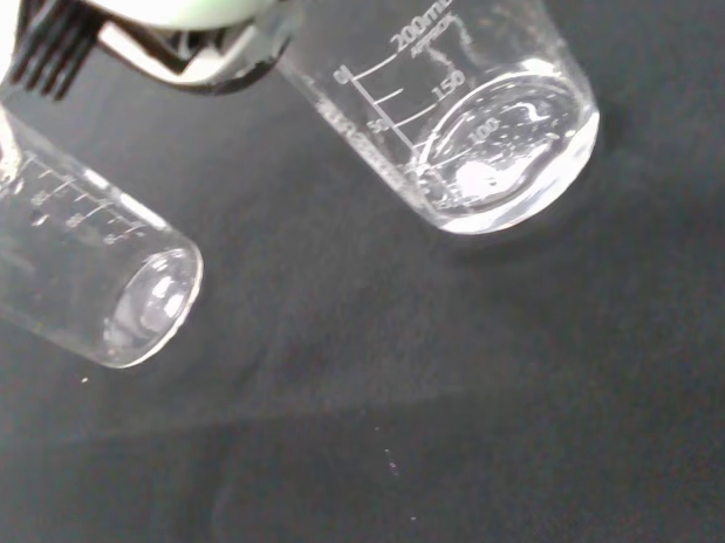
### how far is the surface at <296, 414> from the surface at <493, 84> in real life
It's about 0.116 meters.

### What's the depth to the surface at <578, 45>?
0.233 meters.

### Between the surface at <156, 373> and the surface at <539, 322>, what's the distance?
About 0.160 meters.

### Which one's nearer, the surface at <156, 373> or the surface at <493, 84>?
The surface at <493, 84> is the nearer one.

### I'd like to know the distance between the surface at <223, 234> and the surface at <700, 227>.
Looks like 0.193 meters.

